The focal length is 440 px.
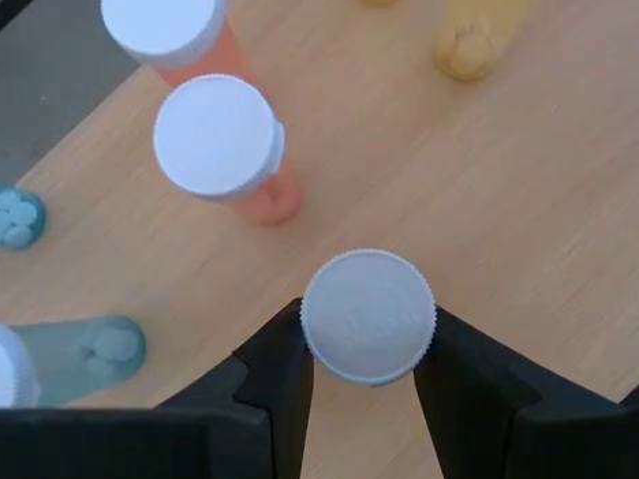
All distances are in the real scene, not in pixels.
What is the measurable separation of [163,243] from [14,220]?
4.9 centimetres

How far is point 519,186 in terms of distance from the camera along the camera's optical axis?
0.141m

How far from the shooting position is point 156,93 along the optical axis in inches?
6.27

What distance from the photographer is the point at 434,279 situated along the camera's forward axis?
140 millimetres

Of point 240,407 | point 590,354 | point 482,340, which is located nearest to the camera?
point 240,407

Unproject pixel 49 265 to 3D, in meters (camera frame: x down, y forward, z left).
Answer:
(0.009, 0.156, 0.095)

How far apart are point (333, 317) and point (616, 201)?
4.25 inches

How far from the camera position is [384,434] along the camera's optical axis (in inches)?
5.31

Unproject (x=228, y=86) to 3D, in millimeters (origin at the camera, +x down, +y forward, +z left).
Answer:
(-31, 91, 19)

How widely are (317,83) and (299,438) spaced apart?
11.5 cm

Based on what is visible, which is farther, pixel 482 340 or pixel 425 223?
pixel 425 223

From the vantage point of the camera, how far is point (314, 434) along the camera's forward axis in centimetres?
13.7

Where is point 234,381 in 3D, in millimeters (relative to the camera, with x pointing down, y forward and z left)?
(21, 66, 13)

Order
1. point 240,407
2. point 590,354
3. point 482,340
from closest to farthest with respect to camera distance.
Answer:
point 240,407, point 482,340, point 590,354

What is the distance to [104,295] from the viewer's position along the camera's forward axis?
152 millimetres

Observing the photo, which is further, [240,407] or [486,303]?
[486,303]

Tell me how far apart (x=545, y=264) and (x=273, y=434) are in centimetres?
11.0

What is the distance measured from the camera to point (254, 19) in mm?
158

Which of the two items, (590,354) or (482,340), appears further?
(590,354)

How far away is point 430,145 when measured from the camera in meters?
0.145

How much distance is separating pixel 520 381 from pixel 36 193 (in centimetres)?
16.6

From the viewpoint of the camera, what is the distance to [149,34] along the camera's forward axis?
95 mm
